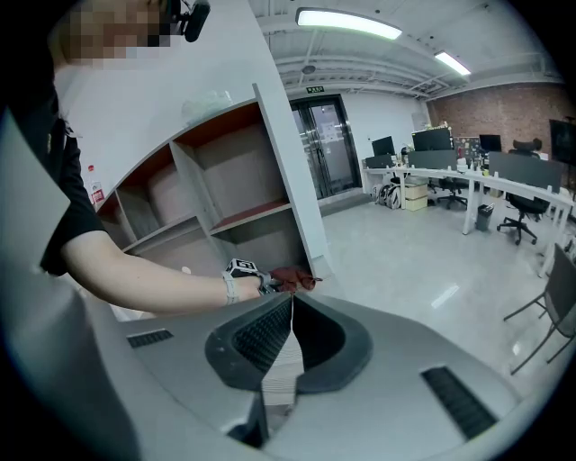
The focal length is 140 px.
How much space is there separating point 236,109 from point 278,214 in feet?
1.141

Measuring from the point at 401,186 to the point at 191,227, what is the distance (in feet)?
9.663

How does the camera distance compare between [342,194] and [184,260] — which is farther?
[342,194]

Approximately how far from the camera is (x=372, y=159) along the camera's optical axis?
2.482 meters

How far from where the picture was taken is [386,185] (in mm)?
2476

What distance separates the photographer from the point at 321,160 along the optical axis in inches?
112.86

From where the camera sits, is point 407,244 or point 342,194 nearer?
point 407,244

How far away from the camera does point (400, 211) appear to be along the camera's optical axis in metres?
2.084

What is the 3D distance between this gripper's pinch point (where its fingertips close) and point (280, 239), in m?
0.421

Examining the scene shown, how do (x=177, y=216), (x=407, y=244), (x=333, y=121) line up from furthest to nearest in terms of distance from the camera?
1. (x=333, y=121)
2. (x=407, y=244)
3. (x=177, y=216)

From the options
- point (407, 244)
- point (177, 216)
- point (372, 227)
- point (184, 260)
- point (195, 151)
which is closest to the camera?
point (195, 151)

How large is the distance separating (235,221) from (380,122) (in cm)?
404.2

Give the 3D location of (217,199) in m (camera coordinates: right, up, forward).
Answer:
(-0.261, 0.101, 0.443)

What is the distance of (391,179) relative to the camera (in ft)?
8.159

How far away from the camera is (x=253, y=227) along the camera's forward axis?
0.499 meters

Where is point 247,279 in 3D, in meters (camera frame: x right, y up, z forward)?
(-0.107, -0.128, 0.316)

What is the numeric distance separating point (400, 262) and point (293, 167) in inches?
58.00

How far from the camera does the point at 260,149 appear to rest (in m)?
0.408

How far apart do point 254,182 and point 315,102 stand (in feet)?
10.879

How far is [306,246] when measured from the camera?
1.311 feet

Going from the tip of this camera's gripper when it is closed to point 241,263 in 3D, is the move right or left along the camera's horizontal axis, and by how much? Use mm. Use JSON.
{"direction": "left", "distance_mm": 129}

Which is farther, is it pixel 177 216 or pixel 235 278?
pixel 177 216

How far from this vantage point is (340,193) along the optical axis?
121.68 inches

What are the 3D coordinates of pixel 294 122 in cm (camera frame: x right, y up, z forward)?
(1.2, 34.9, 38.7)

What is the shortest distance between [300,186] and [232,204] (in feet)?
0.811

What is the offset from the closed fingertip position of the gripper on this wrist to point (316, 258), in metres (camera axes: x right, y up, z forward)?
(0.114, -0.078, 0.457)

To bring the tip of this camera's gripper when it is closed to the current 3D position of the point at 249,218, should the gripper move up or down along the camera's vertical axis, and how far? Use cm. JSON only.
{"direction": "up", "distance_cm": 7.8}
